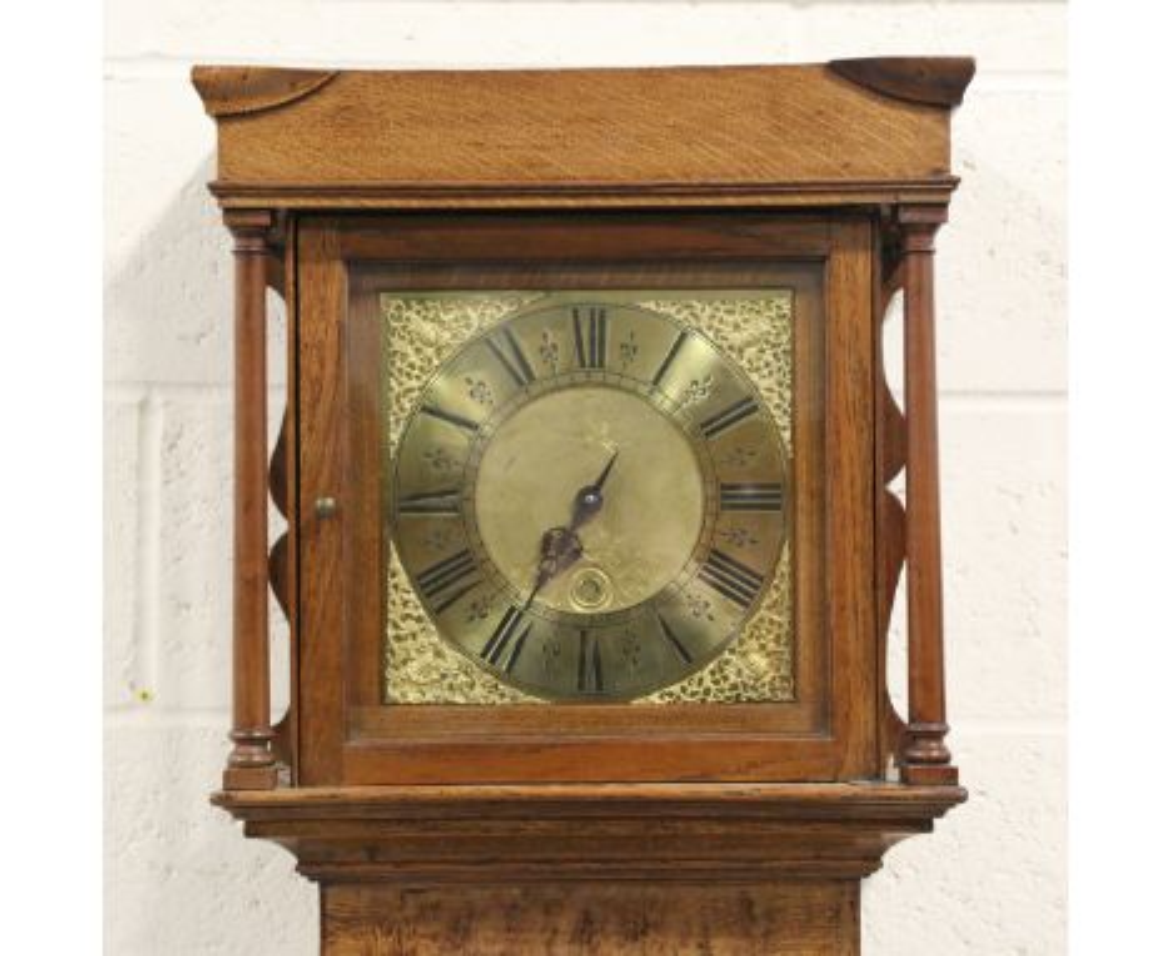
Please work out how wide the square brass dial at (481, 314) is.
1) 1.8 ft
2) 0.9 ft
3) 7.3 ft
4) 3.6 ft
2
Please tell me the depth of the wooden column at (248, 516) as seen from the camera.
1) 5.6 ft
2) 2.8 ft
1
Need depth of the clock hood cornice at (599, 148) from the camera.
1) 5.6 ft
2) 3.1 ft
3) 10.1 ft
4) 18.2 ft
1
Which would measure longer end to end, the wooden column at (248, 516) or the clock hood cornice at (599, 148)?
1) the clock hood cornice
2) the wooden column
1
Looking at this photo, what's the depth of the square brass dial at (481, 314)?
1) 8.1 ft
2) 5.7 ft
2
